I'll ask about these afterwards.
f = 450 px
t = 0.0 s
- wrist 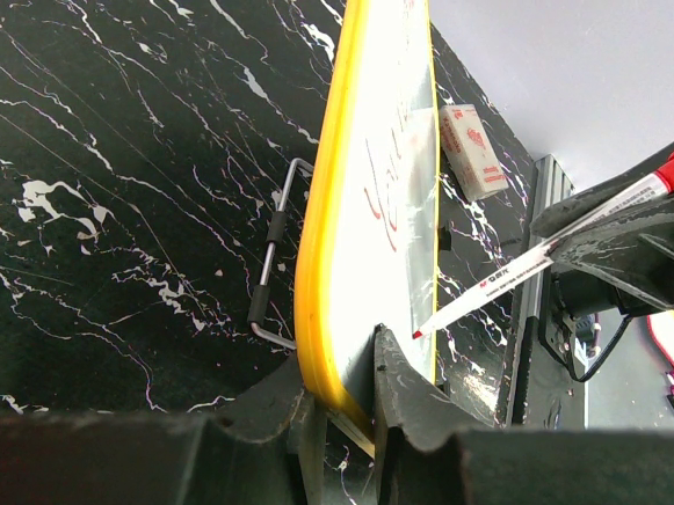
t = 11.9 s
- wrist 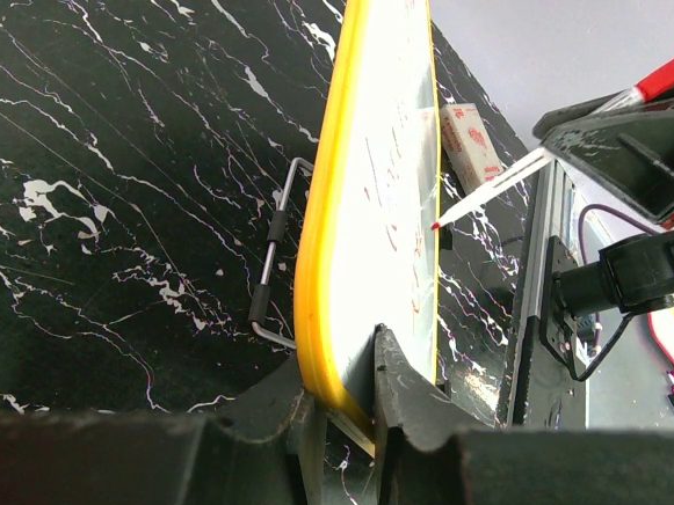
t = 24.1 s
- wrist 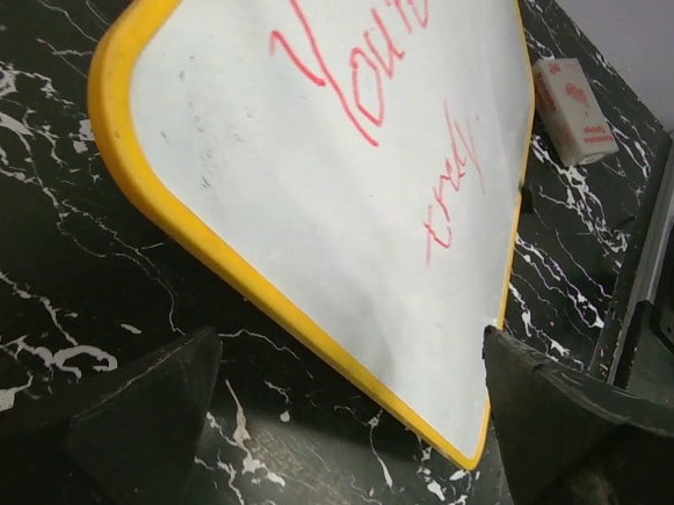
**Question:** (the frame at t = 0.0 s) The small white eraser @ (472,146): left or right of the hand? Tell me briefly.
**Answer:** Right for the small white eraser @ (472,146).

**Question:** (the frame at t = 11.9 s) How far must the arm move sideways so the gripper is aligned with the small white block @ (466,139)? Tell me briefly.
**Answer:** 132 millimetres to the right, more or less.

